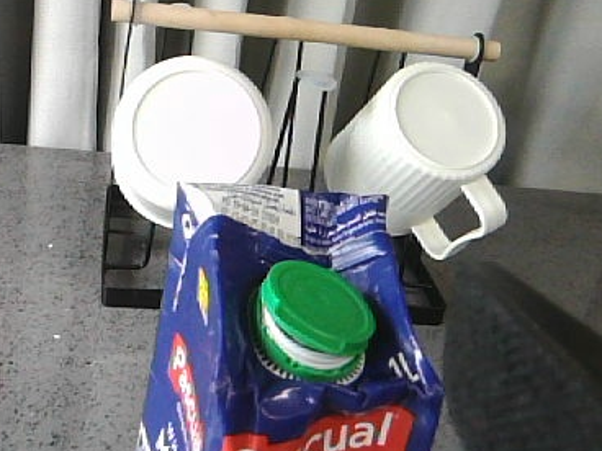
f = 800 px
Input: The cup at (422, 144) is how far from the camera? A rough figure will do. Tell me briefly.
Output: 18 inches, roughly.
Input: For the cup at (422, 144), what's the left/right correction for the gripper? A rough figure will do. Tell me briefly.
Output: 4 inches to the right, roughly.
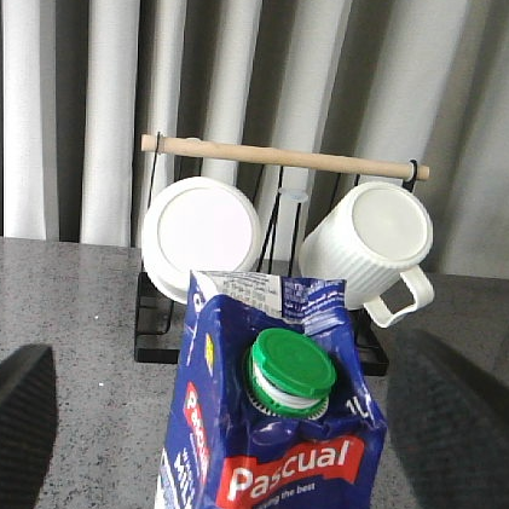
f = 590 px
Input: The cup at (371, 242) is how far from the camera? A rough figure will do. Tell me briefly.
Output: 18 inches, roughly.
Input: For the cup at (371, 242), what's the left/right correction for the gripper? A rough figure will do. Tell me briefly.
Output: 4 inches to the right, roughly.
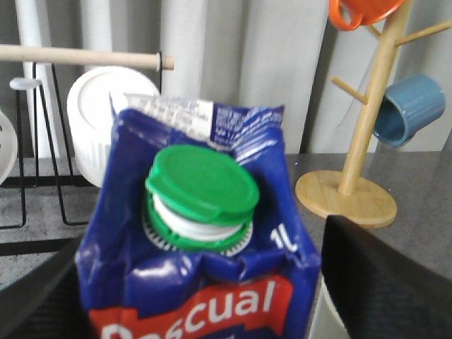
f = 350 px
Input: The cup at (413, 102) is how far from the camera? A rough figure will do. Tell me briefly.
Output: 16 inches, roughly.
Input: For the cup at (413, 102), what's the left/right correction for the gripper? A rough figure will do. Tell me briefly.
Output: 9 inches to the right, roughly.
